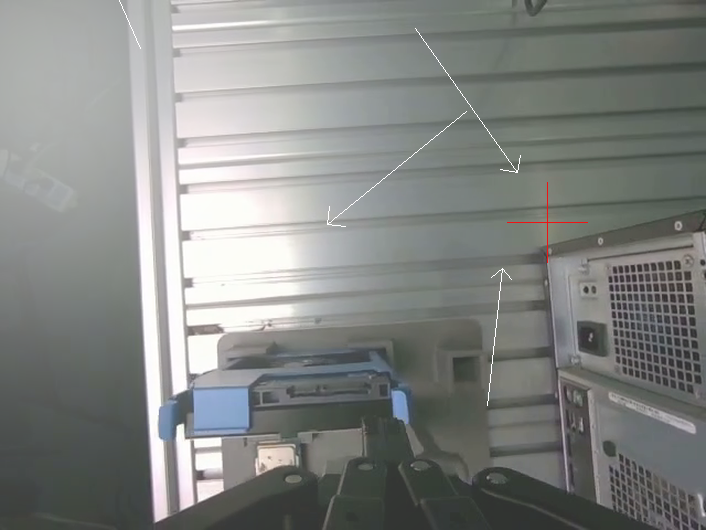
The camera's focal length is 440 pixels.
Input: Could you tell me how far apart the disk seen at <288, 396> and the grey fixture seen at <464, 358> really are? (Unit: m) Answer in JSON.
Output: {"result_m": 0.168}
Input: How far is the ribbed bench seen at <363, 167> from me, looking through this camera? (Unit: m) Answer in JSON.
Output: {"result_m": 0.372}
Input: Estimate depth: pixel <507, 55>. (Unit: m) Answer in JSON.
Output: {"result_m": 0.379}
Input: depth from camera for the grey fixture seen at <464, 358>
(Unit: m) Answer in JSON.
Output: {"result_m": 0.331}
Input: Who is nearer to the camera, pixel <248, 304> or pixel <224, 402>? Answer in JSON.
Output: {"result": "pixel <224, 402>"}
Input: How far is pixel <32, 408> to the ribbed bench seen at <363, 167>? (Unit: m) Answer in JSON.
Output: {"result_m": 1.251}
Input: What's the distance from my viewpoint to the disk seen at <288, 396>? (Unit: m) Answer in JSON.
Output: {"result_m": 0.208}
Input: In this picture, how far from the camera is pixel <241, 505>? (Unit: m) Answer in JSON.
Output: {"result_m": 0.094}
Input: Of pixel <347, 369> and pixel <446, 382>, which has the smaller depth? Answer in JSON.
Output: {"result": "pixel <347, 369>"}
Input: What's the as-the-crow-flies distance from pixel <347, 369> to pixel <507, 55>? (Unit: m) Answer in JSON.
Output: {"result_m": 0.311}
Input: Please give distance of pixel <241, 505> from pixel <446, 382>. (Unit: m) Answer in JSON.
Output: {"result_m": 0.252}
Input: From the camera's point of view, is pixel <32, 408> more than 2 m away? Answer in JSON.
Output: {"result": false}
